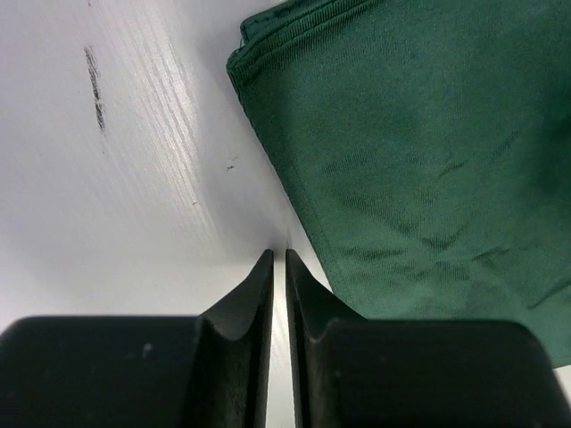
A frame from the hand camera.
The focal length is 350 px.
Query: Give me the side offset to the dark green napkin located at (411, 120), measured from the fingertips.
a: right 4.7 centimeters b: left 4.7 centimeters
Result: a: right 4.7 centimeters
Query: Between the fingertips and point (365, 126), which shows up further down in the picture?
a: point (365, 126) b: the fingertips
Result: b: the fingertips
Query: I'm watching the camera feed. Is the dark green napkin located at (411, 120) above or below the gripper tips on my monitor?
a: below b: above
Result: b: above
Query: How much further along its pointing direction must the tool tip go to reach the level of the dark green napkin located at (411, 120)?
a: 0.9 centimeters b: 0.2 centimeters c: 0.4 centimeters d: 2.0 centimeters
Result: d: 2.0 centimeters
